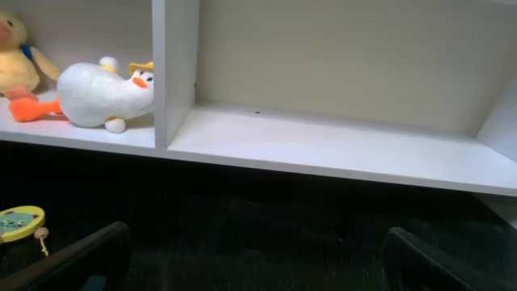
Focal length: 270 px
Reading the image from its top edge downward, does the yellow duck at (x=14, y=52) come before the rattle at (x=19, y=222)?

yes

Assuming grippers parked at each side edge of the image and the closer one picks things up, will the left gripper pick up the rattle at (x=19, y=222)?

yes

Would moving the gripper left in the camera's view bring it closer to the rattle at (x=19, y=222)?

yes

